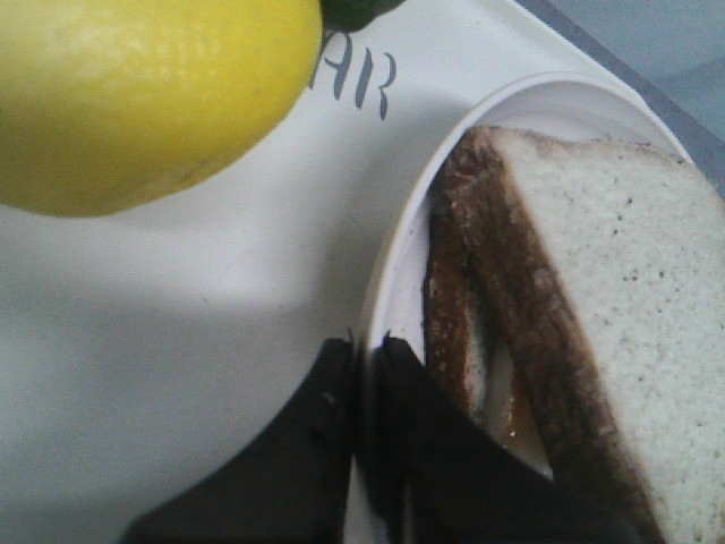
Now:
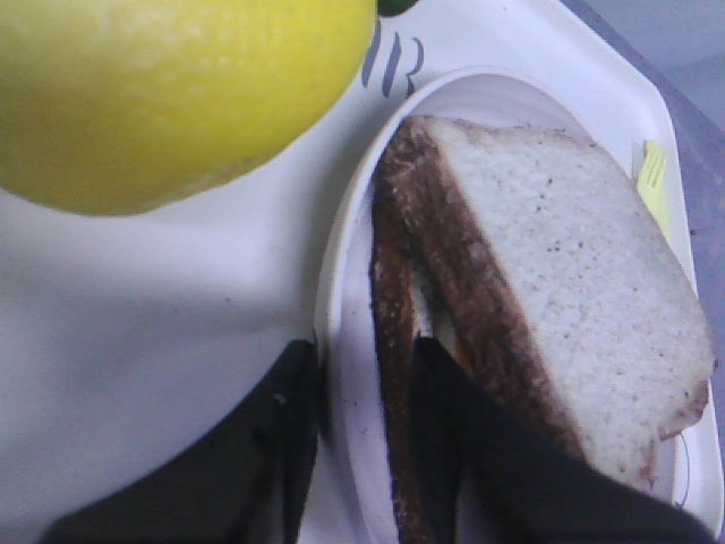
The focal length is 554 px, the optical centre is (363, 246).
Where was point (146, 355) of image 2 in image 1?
[118, 351]
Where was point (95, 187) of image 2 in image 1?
[57, 189]
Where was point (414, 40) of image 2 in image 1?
[385, 55]
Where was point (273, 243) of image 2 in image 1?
[245, 247]
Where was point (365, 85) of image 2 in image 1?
[337, 98]
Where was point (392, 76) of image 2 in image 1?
[365, 89]
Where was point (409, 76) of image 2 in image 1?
[382, 89]
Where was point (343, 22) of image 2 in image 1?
[283, 34]
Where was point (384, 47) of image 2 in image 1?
[355, 62]
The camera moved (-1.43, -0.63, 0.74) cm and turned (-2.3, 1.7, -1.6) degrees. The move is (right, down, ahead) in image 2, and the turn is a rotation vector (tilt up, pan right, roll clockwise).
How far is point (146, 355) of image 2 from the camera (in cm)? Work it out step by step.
Same point in image 1: (118, 351)
Lens distortion: small
With the camera's turn undone = (118, 351) rotated by (2.3, -1.7, 1.6) degrees = (97, 322)
Shift in x = 97 - 146 = -49 px
Pixels from centre = 97 - 363 = -266 px
Depth = (focal length * move right - pixels from centre * move ahead) / shift = (554 * (-1.43) - (-266) * 0.74) / (-49) = (-792.22 - (-196.84)) / (-49) = -595.38 / (-49) = 12.2 cm
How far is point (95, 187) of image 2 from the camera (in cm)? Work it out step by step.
Same point in image 1: (57, 189)
Lens distortion: small
With the camera's turn undone = (57, 189) rotated by (2.3, -1.7, 1.6) degrees = (36, 156)
Shift in x = 36 - 95 = -59 px
Pixels from centre = 36 - 363 = -327 px
Depth = (focal length * move right - pixels from centre * move ahead) / shift = (554 * (-1.43) - (-327) * 0.74) / (-59) = (-792.22 - (-241.98)) / (-59) = -550.24 / (-59) = 9.3 cm
